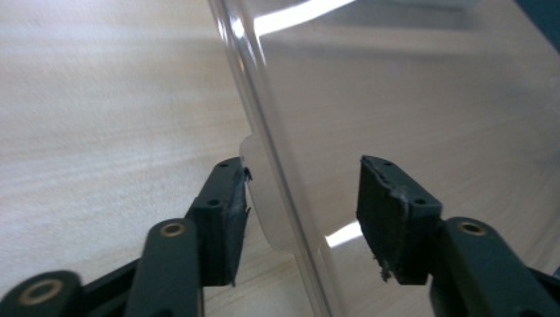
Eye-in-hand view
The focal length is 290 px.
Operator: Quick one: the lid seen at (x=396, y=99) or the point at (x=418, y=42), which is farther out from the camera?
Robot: the point at (x=418, y=42)
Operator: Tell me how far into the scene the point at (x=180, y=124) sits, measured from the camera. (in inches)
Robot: roughly 5.0 in
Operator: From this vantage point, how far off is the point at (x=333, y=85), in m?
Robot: roughly 0.191 m
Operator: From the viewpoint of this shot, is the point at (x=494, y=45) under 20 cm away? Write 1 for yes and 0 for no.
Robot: 0
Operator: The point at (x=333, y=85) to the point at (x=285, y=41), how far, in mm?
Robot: roughly 42 mm
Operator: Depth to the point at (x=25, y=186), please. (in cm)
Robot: roughly 9.4 cm
